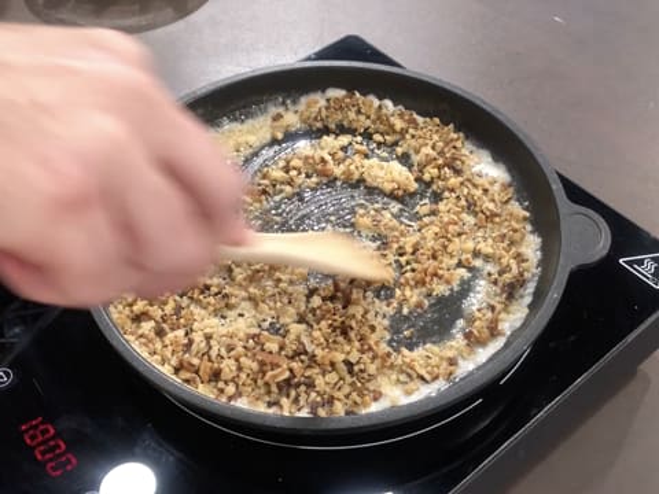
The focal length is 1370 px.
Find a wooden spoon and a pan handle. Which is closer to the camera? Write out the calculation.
Wooden spoon: pixel (313, 254), depth ≈ 77.4 cm
Pan handle: pixel (586, 236), depth ≈ 85.7 cm
Comparison: 77.4 < 85.7
Closer to the camera: wooden spoon
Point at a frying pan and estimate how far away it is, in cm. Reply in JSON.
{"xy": [475, 124], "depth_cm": 91.6}
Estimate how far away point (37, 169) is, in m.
0.570
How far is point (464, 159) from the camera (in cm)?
90.9
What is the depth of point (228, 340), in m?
0.808
